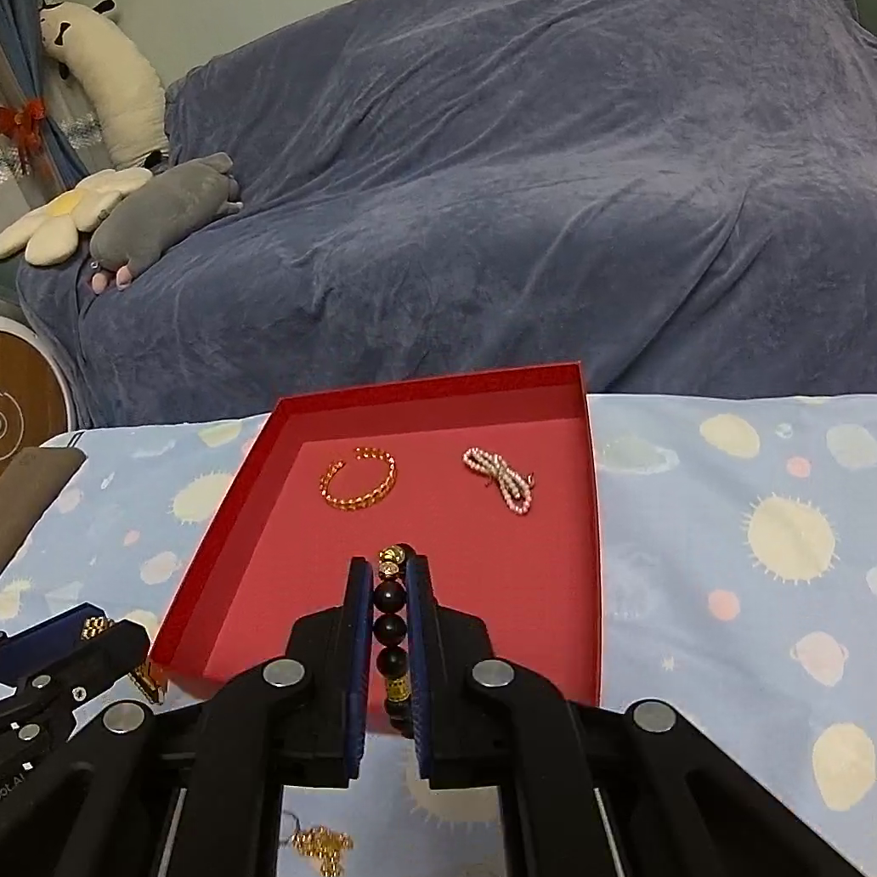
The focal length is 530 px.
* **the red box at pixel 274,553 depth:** 36.1 cm.
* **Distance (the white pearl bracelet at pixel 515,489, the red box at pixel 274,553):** 17.3 cm.
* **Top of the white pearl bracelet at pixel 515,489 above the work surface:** 1.6 cm.
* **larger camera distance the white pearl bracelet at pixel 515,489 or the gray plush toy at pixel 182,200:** The gray plush toy.
